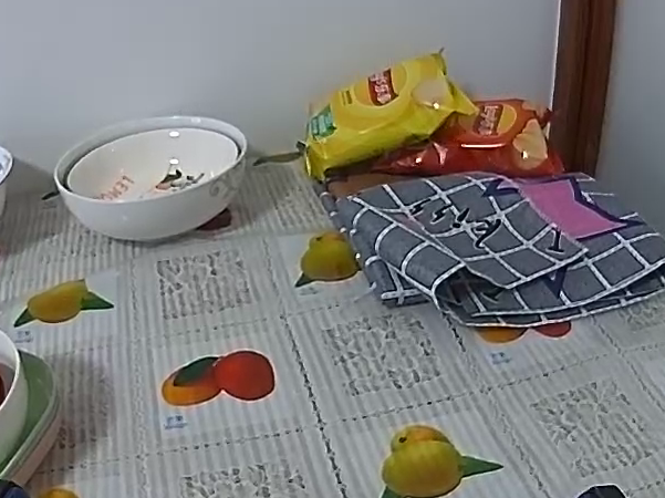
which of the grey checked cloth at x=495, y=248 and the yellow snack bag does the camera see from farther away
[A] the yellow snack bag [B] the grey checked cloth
[A] the yellow snack bag
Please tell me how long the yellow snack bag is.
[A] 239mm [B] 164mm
[B] 164mm
